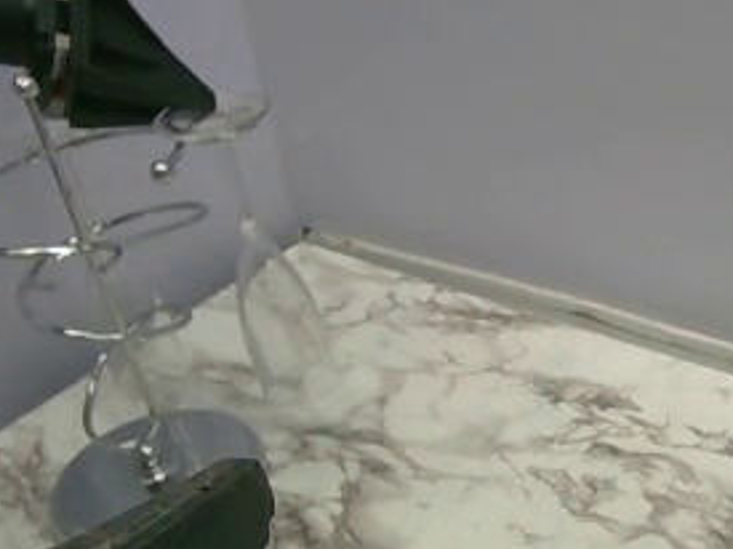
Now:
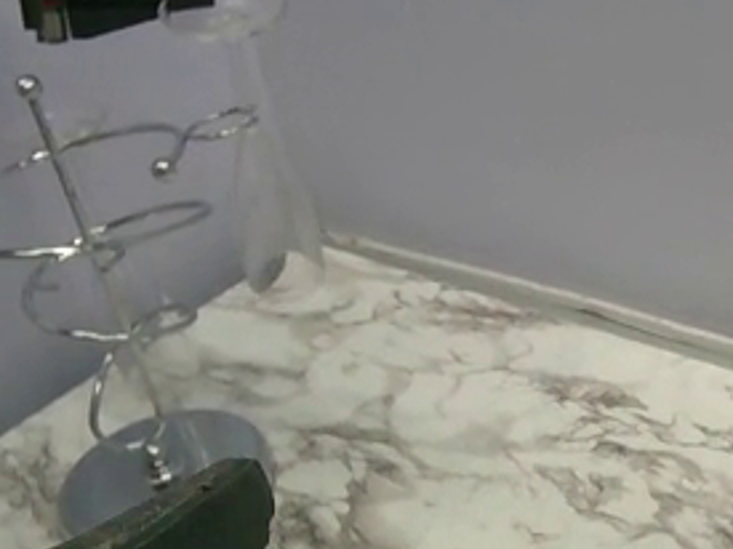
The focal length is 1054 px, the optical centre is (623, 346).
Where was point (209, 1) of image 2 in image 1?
moved
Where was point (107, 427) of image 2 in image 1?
[100, 427]
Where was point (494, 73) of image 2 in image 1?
[490, 75]
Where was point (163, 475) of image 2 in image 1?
[157, 475]
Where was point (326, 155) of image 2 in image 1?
[321, 157]
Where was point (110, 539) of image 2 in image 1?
on the gripper
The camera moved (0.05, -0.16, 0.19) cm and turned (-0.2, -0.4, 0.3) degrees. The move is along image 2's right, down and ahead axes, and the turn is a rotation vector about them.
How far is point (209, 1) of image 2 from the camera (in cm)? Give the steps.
In image 1: it moved, so can't triangulate
Estimated depth ~ 59.4 cm
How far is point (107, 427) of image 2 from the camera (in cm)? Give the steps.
In image 1: (100, 427)
Lens distortion: small
With the camera's turn undone = (100, 427) rotated by (0.2, 0.4, -0.3) degrees = (110, 426)
Shift in x = 110 - 107 = 3 px, too small to triangulate
Estimated depth ~ 81.3 cm
